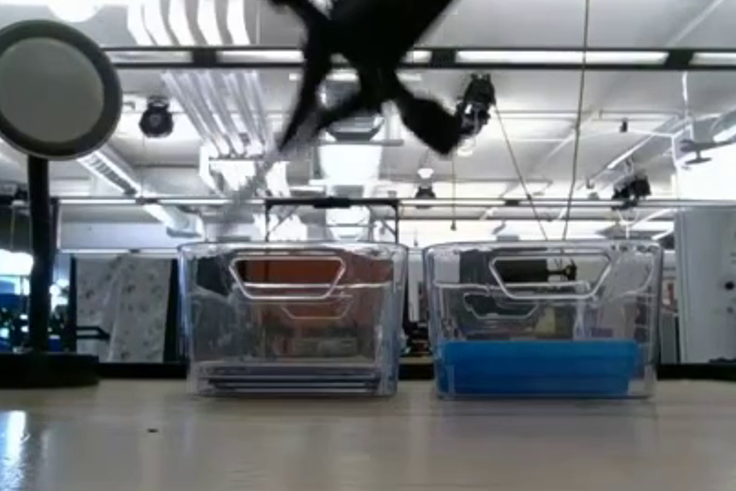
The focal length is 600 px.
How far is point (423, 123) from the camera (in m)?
0.412
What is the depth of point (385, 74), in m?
0.410
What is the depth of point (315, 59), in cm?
39.1
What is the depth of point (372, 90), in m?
0.415
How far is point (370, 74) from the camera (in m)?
0.416
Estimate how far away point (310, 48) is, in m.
0.387
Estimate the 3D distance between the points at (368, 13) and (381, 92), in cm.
5.4
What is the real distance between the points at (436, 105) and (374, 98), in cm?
4.3
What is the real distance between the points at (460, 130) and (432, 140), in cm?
2.1
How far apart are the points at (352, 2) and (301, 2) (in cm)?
3.9
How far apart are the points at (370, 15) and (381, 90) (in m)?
0.052
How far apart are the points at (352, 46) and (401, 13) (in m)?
0.038
